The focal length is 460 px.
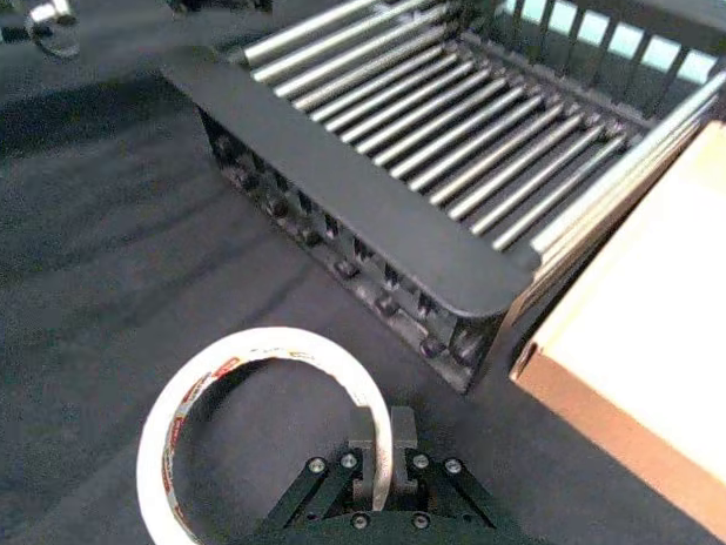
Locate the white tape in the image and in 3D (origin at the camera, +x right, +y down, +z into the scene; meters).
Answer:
[262,430], at (-0.046, 0.073, 0.212)

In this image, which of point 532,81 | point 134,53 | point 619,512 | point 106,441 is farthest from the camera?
point 134,53

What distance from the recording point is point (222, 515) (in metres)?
0.191

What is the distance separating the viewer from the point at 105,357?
0.238 metres

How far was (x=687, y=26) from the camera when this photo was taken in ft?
0.847

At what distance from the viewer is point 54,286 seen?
266 mm

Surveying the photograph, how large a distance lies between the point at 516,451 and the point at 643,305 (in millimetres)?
110

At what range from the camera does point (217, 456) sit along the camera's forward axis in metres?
0.206

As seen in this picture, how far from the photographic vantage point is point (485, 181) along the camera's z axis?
30.0 centimetres

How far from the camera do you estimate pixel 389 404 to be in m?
0.218

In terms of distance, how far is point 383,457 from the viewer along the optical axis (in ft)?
0.568

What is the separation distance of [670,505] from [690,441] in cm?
3.2

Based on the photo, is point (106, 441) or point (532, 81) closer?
point (106, 441)

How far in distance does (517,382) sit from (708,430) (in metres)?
0.085

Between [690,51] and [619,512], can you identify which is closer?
[619,512]

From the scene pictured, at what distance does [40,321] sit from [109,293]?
0.123ft

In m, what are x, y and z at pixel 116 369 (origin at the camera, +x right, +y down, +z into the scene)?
(-0.125, 0.049, 0.233)

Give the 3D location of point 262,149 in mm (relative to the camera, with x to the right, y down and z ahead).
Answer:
(-42, -52, 196)
